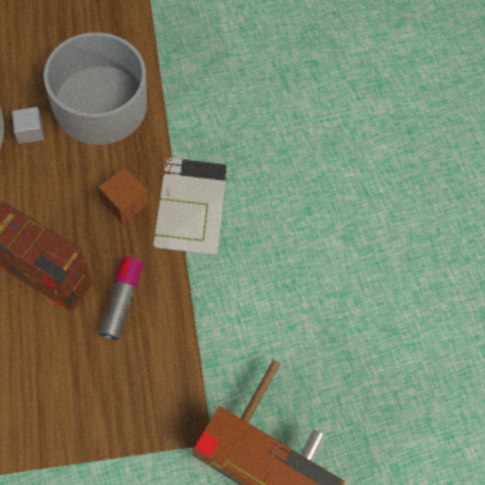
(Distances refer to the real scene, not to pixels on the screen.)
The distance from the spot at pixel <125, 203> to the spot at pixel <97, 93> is 0.130 m.
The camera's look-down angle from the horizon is 67 deg.
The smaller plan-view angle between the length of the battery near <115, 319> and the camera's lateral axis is 76 deg.
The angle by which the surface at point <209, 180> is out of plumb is 90 deg.
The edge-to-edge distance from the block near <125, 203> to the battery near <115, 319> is 0.034 m.
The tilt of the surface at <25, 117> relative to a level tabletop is 0 deg.
